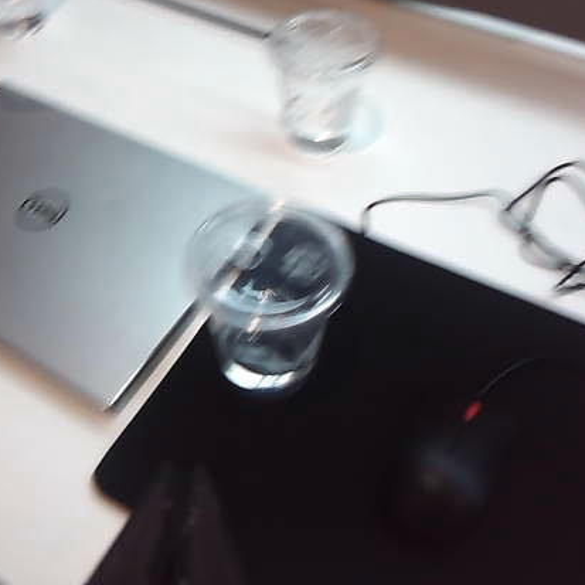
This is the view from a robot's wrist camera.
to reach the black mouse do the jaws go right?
Yes
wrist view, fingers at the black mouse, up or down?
Down
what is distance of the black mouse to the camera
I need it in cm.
37.8 cm
